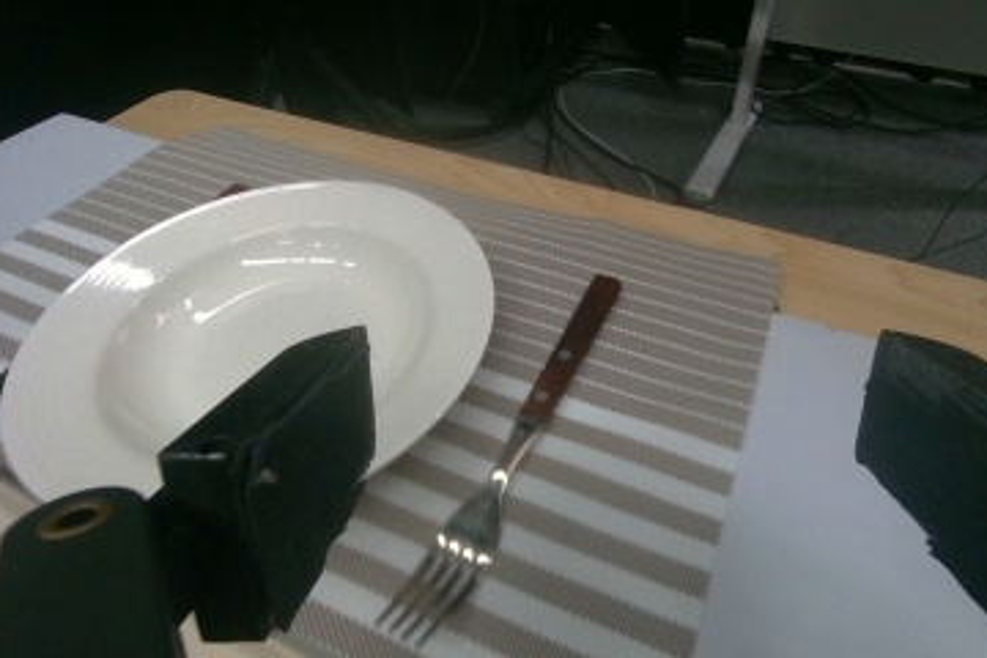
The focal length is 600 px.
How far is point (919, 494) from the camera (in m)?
0.081
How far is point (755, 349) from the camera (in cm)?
30.3
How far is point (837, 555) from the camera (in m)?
0.233
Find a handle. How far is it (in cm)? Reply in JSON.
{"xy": [601, 294], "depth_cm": 32.0}
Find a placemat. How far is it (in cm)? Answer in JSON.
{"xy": [593, 588], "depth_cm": 22.6}
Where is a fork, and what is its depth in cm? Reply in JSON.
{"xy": [461, 555], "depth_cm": 23.5}
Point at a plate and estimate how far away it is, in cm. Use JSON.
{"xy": [297, 261], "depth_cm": 33.3}
